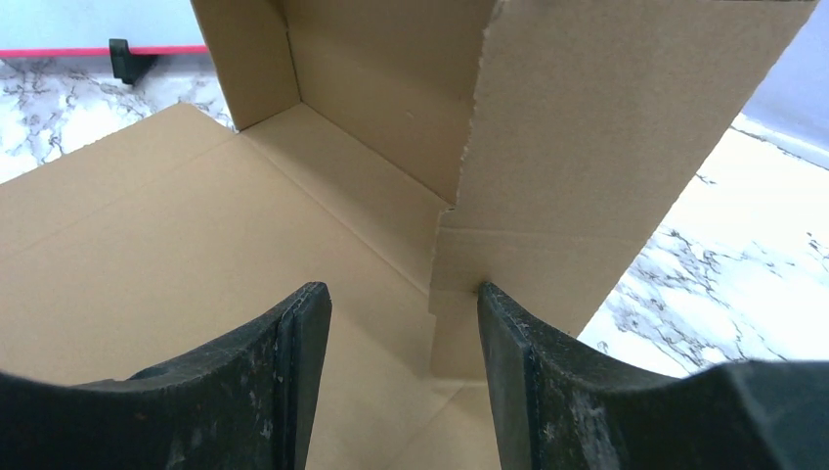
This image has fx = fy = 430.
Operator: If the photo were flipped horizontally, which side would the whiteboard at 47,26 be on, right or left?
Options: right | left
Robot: right
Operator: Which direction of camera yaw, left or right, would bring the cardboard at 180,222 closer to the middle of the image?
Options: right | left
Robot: left
